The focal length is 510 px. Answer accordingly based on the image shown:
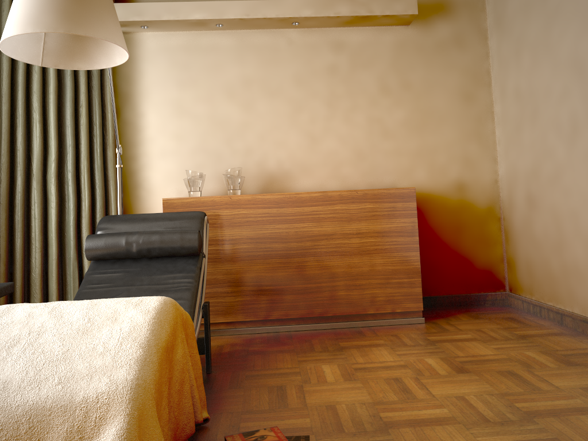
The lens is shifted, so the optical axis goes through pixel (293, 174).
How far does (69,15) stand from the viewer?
1.75 m

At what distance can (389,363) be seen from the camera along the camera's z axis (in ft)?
8.26

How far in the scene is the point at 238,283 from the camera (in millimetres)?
3277

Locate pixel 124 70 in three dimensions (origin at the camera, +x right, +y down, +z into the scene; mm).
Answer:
(-1264, -774, 3779)

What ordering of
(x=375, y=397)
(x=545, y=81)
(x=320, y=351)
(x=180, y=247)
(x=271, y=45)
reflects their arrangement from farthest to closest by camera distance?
(x=271, y=45) > (x=545, y=81) > (x=320, y=351) > (x=180, y=247) > (x=375, y=397)

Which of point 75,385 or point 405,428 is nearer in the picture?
point 75,385

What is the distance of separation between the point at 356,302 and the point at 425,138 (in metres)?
1.38

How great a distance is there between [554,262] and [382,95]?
1.66m

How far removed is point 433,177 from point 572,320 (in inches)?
52.5

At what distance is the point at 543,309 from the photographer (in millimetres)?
3330

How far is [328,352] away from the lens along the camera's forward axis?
2760mm

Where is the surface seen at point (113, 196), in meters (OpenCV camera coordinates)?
(-1.24, 0.15, 3.47)

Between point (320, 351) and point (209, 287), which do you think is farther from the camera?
point (209, 287)

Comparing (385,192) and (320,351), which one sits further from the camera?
(385,192)

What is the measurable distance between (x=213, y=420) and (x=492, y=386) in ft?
3.80

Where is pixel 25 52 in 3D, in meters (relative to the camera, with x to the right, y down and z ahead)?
(-1.06, -0.48, 2.01)

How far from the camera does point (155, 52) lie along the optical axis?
3802 mm

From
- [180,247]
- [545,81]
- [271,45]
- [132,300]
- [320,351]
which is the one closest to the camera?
[132,300]

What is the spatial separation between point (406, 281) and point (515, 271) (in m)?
0.94

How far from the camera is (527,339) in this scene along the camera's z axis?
2827 mm

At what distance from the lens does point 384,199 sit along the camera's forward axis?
11.1 feet

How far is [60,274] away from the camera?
3.24 metres

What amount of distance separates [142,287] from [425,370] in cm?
139
